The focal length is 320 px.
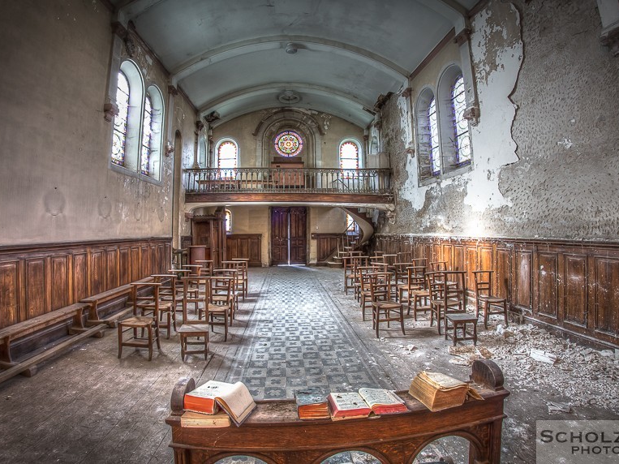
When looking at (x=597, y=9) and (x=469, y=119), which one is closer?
(x=597, y=9)

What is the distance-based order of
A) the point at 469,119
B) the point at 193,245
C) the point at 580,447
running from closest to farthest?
1. the point at 580,447
2. the point at 469,119
3. the point at 193,245

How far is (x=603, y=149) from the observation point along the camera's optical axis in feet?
13.8

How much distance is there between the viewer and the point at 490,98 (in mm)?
6368

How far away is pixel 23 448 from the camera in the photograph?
237 cm

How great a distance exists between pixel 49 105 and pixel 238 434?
18.3ft

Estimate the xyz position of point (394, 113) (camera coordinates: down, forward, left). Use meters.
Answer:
(-4.26, 11.39, -3.05)

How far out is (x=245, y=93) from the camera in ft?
41.5

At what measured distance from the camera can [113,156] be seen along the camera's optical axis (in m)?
7.05

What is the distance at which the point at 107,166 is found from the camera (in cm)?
632

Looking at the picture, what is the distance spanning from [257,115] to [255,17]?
6610 mm

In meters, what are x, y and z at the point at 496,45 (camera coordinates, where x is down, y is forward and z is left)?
(-3.62, 6.16, -3.63)

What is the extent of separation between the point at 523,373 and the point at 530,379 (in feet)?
0.49

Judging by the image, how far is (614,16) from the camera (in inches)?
155

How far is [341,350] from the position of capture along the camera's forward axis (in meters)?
4.31

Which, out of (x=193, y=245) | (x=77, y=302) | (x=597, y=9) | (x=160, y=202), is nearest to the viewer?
(x=597, y=9)

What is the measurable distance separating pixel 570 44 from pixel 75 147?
26.0 ft

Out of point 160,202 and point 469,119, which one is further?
point 160,202

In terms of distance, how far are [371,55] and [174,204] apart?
7804mm

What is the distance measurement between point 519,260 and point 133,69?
29.9 ft

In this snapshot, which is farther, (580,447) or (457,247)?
(457,247)

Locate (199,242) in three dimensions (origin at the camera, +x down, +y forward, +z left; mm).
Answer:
(395, 12248, 4247)

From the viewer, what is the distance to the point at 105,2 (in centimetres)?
620
